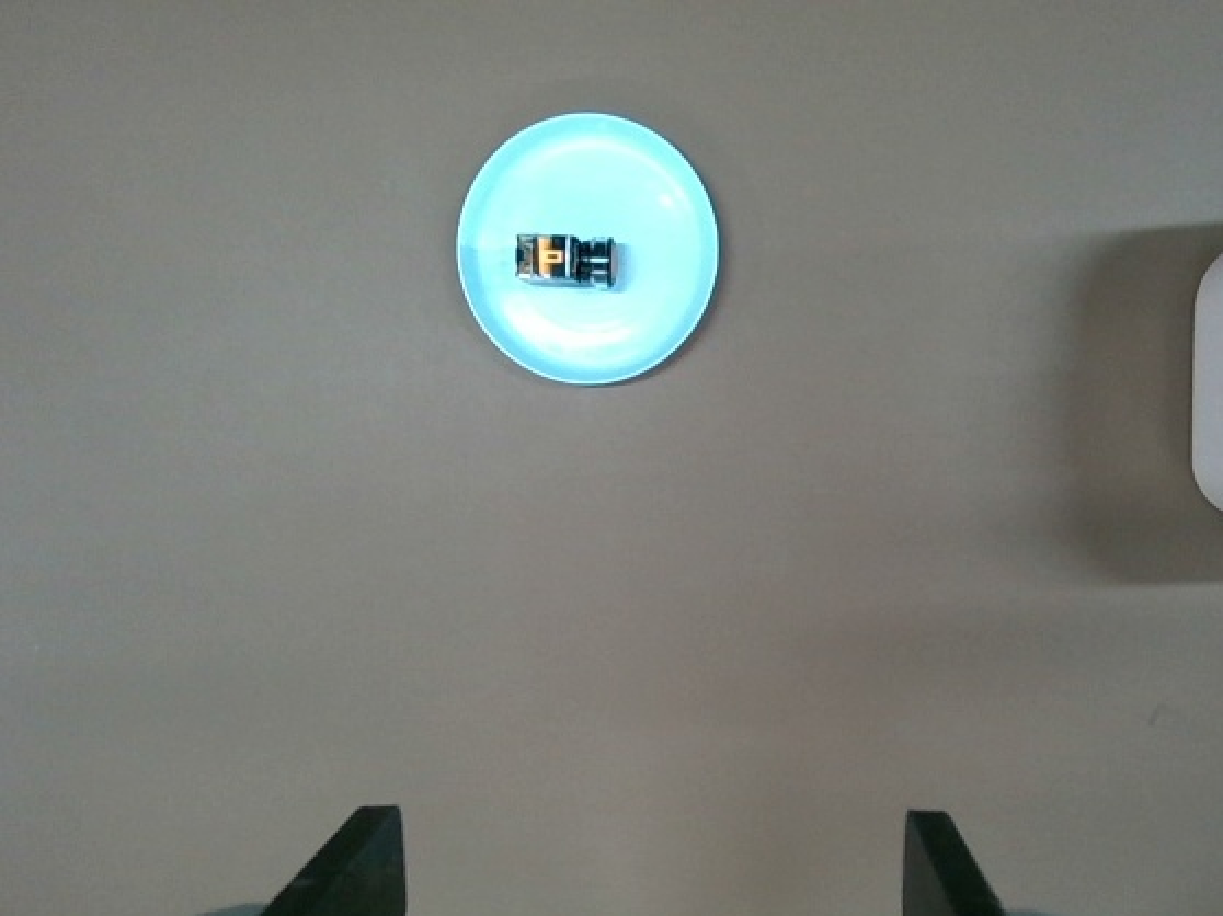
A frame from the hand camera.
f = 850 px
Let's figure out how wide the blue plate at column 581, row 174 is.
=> 18.3 centimeters
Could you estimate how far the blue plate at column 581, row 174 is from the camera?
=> 59.6 centimeters
